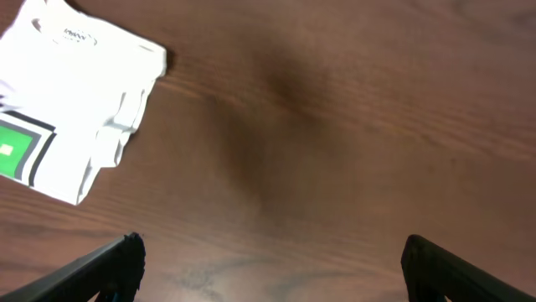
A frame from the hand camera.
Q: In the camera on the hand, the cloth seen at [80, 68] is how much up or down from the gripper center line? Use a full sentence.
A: In the tool frame, the up-or-down offset from the tool line to the cloth is 0.8 in up.
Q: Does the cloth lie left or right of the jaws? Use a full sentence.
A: To grasp the cloth, the jaws have to slide left.
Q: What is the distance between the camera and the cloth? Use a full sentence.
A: Seen from the camera, the cloth lies at a depth of 12.4 in.
